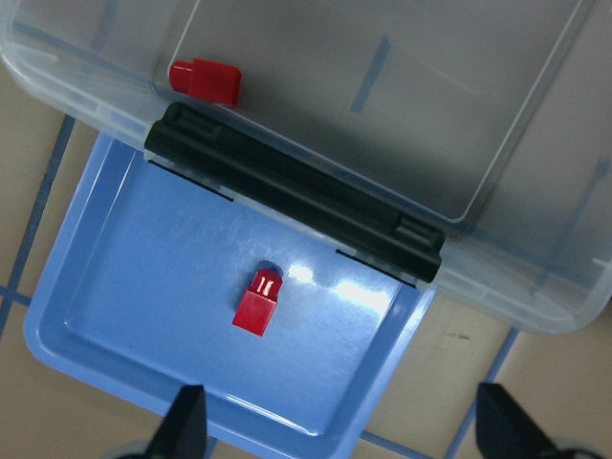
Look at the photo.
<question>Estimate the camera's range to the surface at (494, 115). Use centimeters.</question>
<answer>Estimated at 41 centimeters.</answer>
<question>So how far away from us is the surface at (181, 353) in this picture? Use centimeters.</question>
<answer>Somewhere near 44 centimeters.</answer>
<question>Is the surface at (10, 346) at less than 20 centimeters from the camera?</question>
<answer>no</answer>
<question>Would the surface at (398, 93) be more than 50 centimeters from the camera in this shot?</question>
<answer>no</answer>
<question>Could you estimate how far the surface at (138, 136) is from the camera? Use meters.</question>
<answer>Close to 0.24 meters.</answer>
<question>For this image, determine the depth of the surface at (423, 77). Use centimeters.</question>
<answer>Roughly 40 centimeters.</answer>
